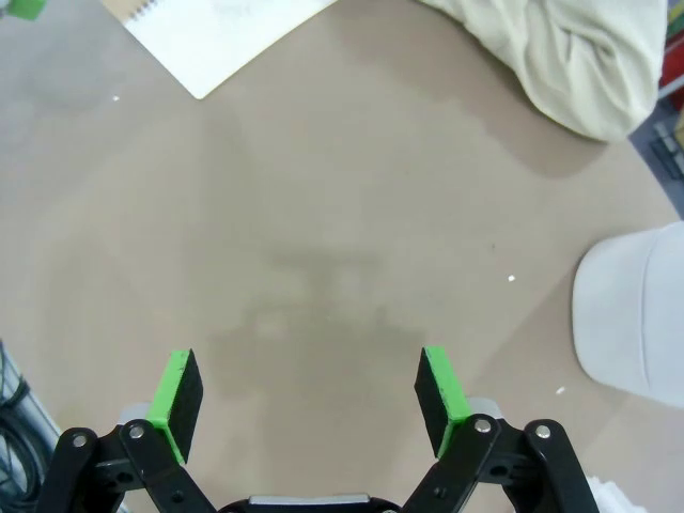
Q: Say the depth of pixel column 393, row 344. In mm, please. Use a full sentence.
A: The picture puts pixel column 393, row 344 at a depth of 278mm.
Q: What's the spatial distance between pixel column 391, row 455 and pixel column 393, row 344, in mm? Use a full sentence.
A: Pixel column 391, row 455 and pixel column 393, row 344 are 89mm apart.
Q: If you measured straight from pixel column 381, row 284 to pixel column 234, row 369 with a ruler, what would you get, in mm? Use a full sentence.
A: The distance of pixel column 381, row 284 from pixel column 234, row 369 is about 125mm.
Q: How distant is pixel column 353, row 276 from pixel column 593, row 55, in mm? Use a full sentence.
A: Going straight from pixel column 593, row 55 to pixel column 353, row 276 covers 251mm.
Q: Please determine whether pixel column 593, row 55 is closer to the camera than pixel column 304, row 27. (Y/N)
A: Y
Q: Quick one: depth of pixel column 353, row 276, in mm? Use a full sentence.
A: The camera is separated from pixel column 353, row 276 by 280mm.
